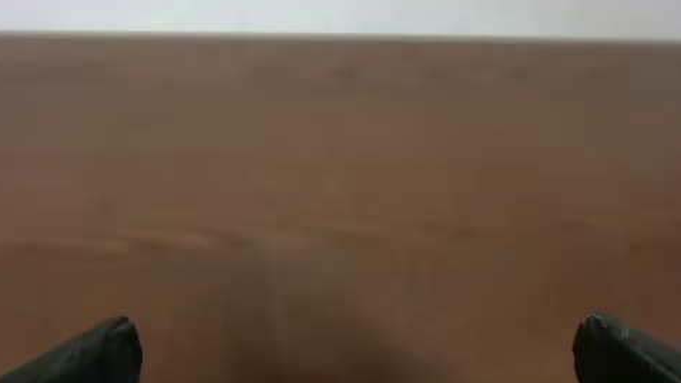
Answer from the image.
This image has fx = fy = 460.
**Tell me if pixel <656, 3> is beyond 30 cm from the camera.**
Yes.

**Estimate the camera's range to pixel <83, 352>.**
3.1 in.

